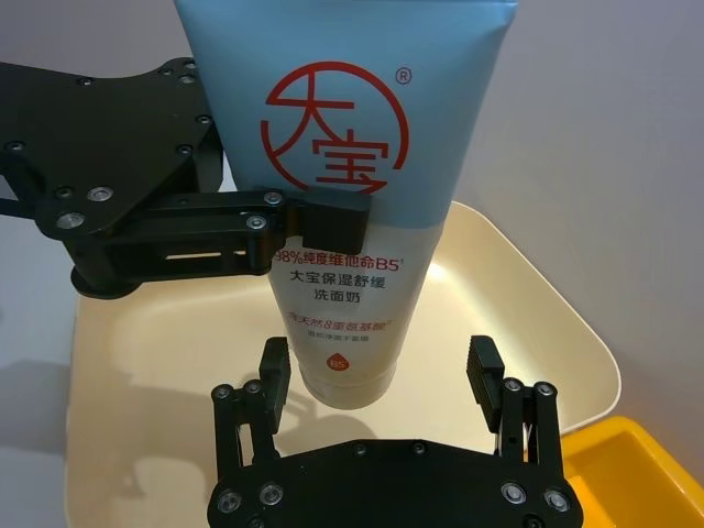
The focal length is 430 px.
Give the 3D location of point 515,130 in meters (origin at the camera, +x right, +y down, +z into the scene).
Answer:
(0.140, -0.116, 0.374)

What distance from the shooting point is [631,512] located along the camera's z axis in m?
0.281

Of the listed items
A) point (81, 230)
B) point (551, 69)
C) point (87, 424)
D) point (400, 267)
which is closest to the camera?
point (81, 230)

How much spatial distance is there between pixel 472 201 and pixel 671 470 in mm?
275

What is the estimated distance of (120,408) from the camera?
311 millimetres

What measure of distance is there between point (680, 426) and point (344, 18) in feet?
1.062

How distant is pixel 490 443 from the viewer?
33.2 centimetres

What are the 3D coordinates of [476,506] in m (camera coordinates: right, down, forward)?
(0.030, 0.059, 0.104)

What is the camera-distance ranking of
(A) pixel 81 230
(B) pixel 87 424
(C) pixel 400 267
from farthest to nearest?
(B) pixel 87 424, (C) pixel 400 267, (A) pixel 81 230

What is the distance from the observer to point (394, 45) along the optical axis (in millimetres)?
100

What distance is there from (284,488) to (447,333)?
0.319 metres

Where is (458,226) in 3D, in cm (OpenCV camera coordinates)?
(10.7, -3.9, 44.3)

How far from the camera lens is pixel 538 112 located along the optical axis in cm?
34.8

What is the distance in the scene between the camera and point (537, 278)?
0.368 metres

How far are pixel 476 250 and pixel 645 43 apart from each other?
21.5cm

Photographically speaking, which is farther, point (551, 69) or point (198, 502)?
point (551, 69)

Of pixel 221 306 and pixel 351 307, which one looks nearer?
pixel 351 307

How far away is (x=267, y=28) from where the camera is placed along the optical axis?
97mm

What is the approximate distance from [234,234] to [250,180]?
0.93 inches

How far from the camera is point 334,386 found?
7.91 inches

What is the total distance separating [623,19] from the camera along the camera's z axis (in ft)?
0.895

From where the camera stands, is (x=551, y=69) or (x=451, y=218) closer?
(x=551, y=69)

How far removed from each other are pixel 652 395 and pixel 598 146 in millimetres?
176
